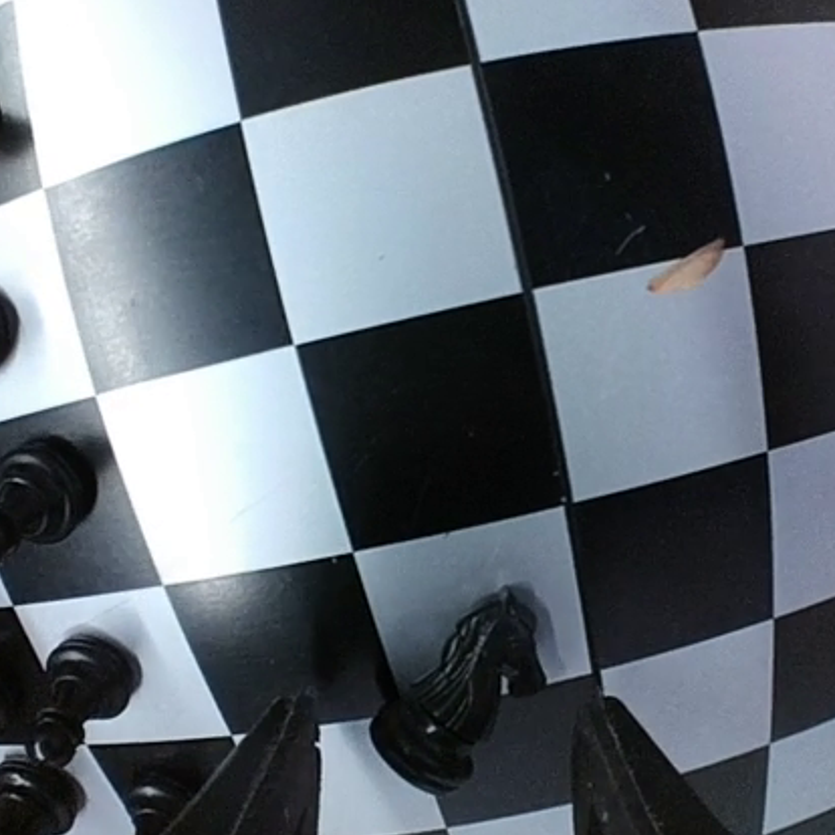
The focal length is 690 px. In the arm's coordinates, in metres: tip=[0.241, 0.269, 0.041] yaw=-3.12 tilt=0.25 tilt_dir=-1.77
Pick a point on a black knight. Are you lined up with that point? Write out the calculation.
Black knight: pixel (458, 688)
Spot straight below the gripper: (445, 731)
Offset right in the image: about 0.002 m
Offset up in the image: about 0.007 m
Image right, in the arm's axes = (cos(yaw), sin(yaw)) = (cos(-3.12), sin(-3.12)) = (-1.000, -0.022)
Image up, in the arm's axes = (-sin(yaw), cos(yaw)) = (0.022, -1.000)
Move = offset right * image right + offset up * image up = 0.002 * (-1.000, -0.022) + 0.007 * (0.022, -1.000) = (-0.002, -0.007) m
Target = tip + move = (0.241, 0.269) + (-0.002, -0.007) = (0.239, 0.262) m
Length of the move = sqrt((-0.002)^2 + (-0.007)^2) = 0.007 m
Lined up (within 0.02 m)? 0.007 < 0.02, so yes
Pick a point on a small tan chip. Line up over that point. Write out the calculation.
Small tan chip: pixel (688, 267)
Spot straight below the gripper: (445, 731)
Offset right in the image: about 0.035 m
Offset up in the image: about 0.066 m
Image right, in the arm's axes = (cos(yaw), sin(yaw)) = (cos(-3.12), sin(-3.12)) = (-1.000, -0.022)
Image up, in the arm's axes = (-sin(yaw), cos(yaw)) = (0.022, -1.000)
Move = offset right * image right + offset up * image up = 0.035 * (-1.000, -0.022) + 0.066 * (0.022, -1.000) = (-0.034, -0.067) m
Target = tip + move = (0.241, 0.269) + (-0.034, -0.067) = (0.207, 0.202) m
Length of the move = sqrt((-0.034)^2 + (-0.067)^2) = 0.075 m
Lined up already (within 0.02 m)? 0.075 >= 0.02, so no
